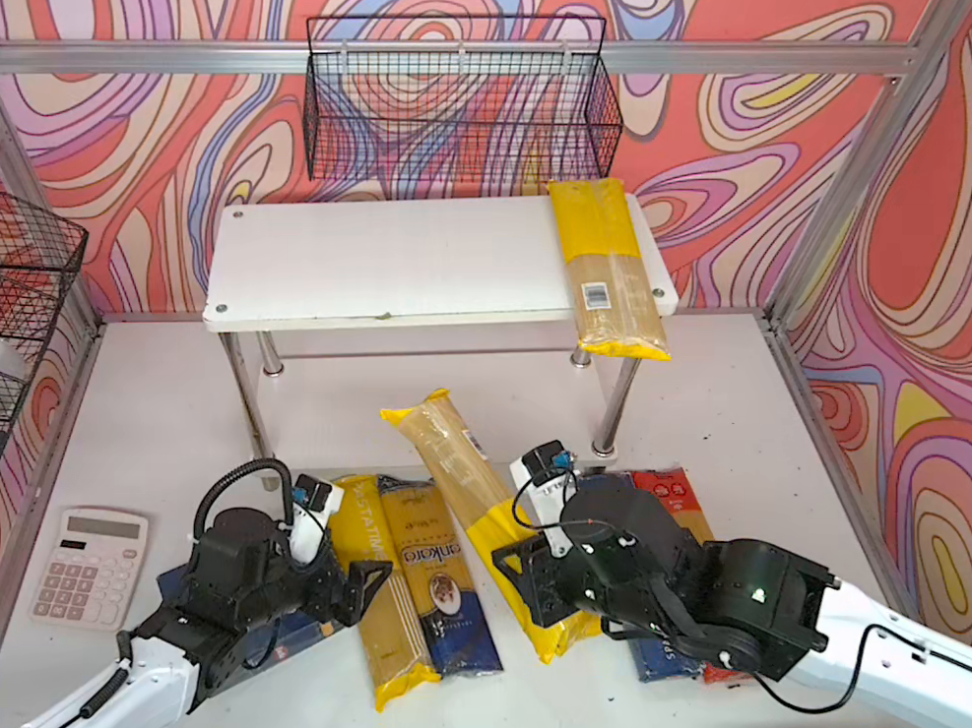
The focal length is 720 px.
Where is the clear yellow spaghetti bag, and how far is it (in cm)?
(615, 302), 72.7 cm
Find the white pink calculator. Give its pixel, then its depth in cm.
(90, 581), 90.4 cm
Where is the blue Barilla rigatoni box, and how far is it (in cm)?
(301, 626), 82.5 cm
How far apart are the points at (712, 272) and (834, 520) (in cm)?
46.0
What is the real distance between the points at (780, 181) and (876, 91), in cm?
16.2
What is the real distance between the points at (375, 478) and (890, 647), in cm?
65.2
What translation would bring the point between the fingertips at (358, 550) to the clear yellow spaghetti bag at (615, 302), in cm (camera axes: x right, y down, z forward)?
26.6, -27.7, -12.0
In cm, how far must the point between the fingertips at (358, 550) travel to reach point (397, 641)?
11.9
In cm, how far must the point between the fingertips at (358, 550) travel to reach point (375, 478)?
17.1
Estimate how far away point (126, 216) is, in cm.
112.4
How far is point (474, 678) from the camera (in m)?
0.847
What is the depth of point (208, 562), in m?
0.654
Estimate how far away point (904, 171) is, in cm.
99.2
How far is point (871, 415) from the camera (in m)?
1.047
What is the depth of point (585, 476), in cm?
99.4
